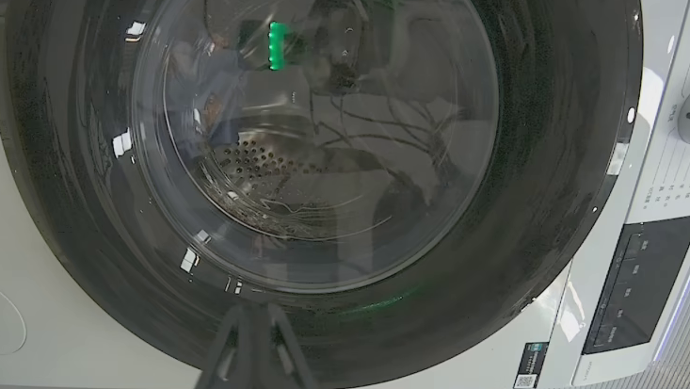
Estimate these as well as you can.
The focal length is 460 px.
(1) Looking at this photo, what's the depth of the spot at [528, 326]? A rough figure will do. Write numbers in words.
Solution: seventeen inches
(2) Which sits in front relative to the camera, the spot at [358, 351] or the spot at [12, 79]?
Solution: the spot at [12, 79]
(3) Which has more distance from the camera: the spot at [422, 209] or the spot at [504, 34]?
Solution: the spot at [422, 209]
(4) depth from camera for the spot at [132, 99]
A rough figure will do. Write numbers in words.
Solution: thirteen inches
(5) Measure the straight-line distance from the spot at [504, 34] to the spot at [12, 79]. A rough figure will do. Write numbers in words.
Solution: thirteen inches
(6) What's the straight distance from the spot at [358, 351] over to the spot at [422, 209]? A rough figure will do. Write numbers in words.
Solution: five inches
